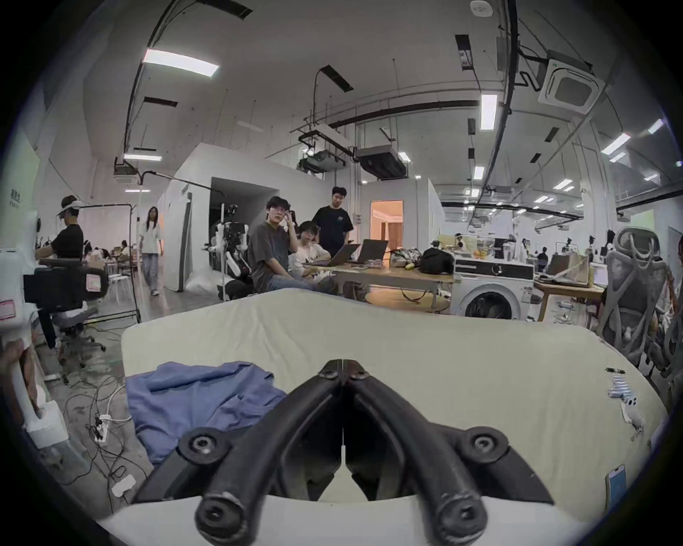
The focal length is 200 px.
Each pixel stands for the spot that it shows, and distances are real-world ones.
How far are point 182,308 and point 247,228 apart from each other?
1.67m

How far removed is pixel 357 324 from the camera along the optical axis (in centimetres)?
84.7

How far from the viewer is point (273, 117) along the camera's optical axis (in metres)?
5.32

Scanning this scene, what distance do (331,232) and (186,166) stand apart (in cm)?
397.2

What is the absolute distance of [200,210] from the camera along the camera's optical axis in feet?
10.83

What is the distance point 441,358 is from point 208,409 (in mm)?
642

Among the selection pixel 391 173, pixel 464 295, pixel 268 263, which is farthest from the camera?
pixel 391 173

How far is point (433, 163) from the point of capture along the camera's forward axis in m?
6.82

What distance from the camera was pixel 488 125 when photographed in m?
2.51

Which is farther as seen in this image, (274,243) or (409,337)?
(274,243)

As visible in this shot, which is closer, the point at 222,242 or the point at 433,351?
the point at 433,351

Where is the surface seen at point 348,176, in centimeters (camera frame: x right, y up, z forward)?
(24.2, 316.6, 614.8)

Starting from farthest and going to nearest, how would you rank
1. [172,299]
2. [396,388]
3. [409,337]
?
[172,299] > [409,337] > [396,388]

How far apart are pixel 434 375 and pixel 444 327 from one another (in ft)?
1.31

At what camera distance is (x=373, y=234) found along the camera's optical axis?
21.970 feet

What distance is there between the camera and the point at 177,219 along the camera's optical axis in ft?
10.38

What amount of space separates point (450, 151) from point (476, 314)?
26.466 ft

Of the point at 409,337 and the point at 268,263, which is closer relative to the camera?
the point at 409,337

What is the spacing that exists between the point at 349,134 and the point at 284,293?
6.21 meters

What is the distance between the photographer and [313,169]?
5971 millimetres

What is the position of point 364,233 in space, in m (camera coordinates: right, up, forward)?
(0.770, 1.327, 6.650)

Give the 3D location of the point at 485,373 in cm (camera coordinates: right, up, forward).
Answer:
(41.0, -28.5, 43.4)

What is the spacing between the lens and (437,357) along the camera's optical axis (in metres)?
0.56
